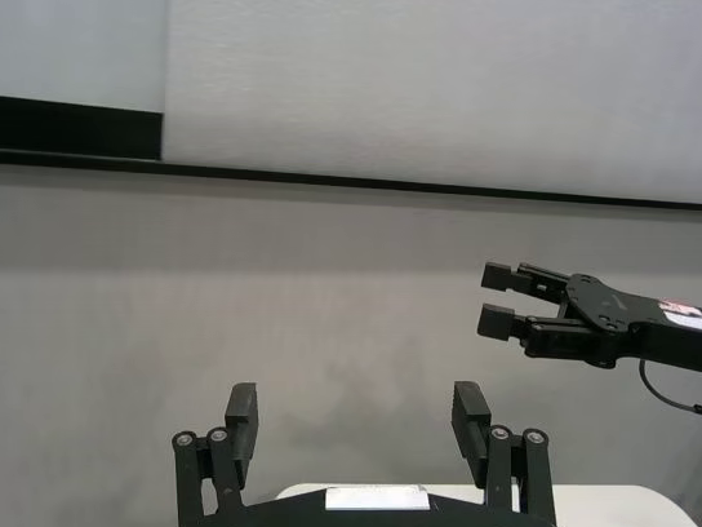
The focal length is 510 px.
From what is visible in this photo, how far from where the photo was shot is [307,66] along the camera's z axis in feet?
1.62

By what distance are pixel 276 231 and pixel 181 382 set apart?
8.29 inches

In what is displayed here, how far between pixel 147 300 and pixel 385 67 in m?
0.37

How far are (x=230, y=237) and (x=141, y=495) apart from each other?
349 mm

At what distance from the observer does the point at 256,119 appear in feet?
1.62

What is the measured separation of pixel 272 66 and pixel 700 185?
67.3 cm

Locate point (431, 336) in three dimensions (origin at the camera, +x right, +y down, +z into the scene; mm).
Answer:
(123, 112, 789)

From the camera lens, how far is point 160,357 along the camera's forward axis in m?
0.56

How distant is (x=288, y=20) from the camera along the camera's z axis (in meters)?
0.46

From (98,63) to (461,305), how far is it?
0.58 meters

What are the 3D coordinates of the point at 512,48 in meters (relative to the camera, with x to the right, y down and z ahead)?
(0.202, -0.269, 0.634)

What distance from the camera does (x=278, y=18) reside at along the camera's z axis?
0.46 m

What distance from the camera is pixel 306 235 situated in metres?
0.61

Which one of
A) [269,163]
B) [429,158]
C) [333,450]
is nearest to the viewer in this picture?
[269,163]

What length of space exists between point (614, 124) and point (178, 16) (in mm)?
597

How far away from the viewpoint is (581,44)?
0.66 metres

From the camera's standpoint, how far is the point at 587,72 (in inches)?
26.79

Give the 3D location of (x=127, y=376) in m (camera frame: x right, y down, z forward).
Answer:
(-0.250, 0.126, 0.555)

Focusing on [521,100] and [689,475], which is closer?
[521,100]

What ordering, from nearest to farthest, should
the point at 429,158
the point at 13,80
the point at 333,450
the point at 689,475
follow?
the point at 13,80, the point at 429,158, the point at 333,450, the point at 689,475

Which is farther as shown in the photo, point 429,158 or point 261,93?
point 429,158

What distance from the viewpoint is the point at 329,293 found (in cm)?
67.7

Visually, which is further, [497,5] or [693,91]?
[693,91]
